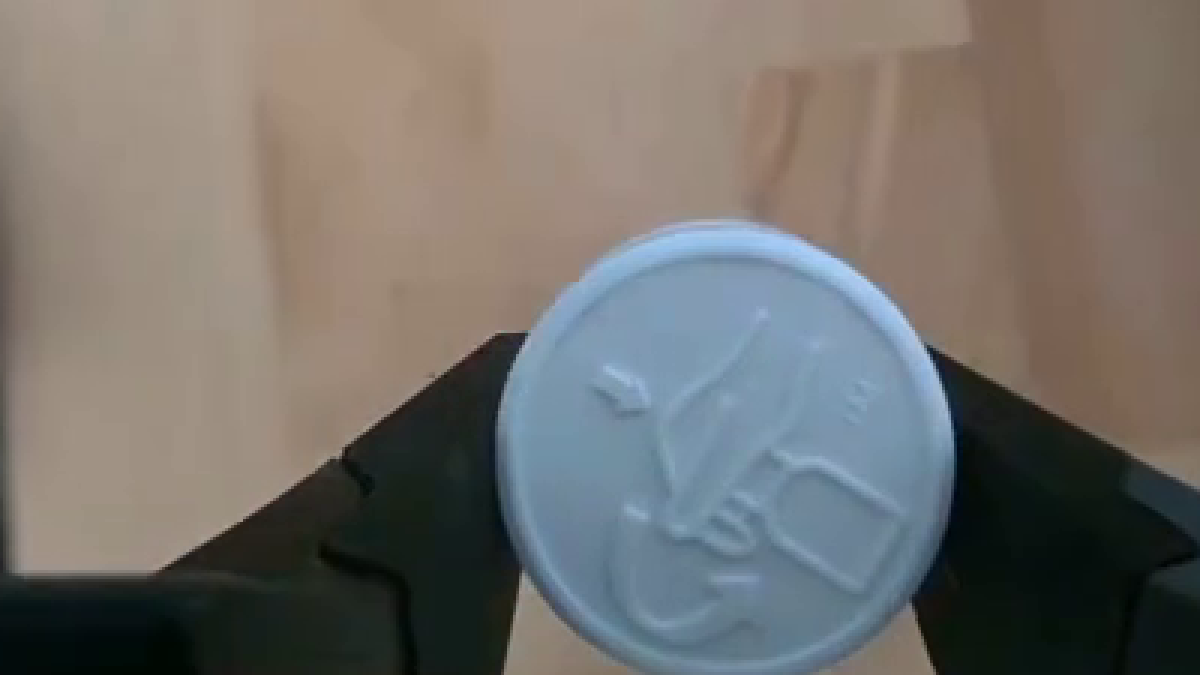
Width across the white cap near <724, 439>, please. Reply in plain English.
Looks like 37 mm.
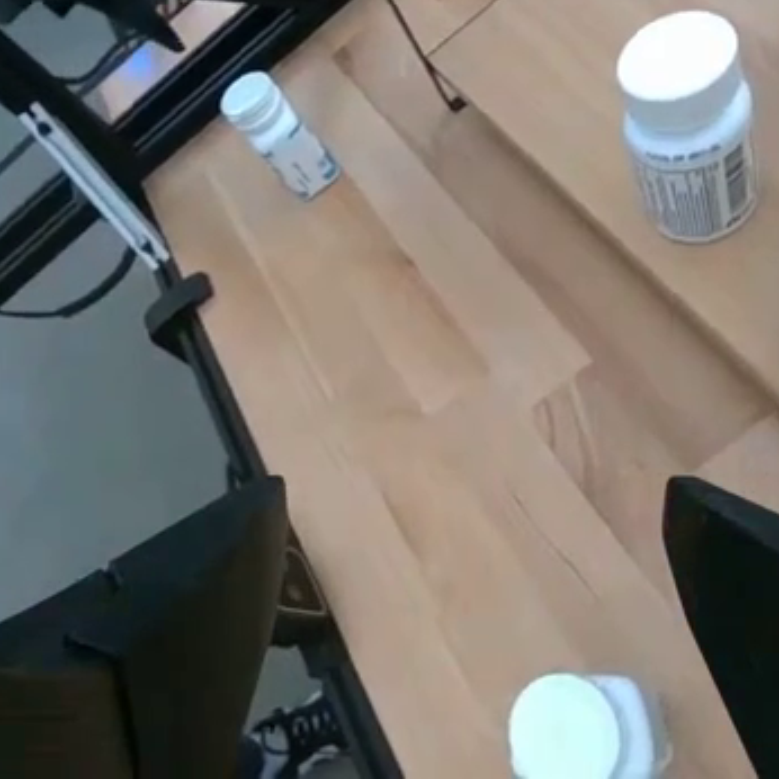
Width across the small white bottle near <678, 66>, please. Reply in plain English.
Looks like 49 mm.
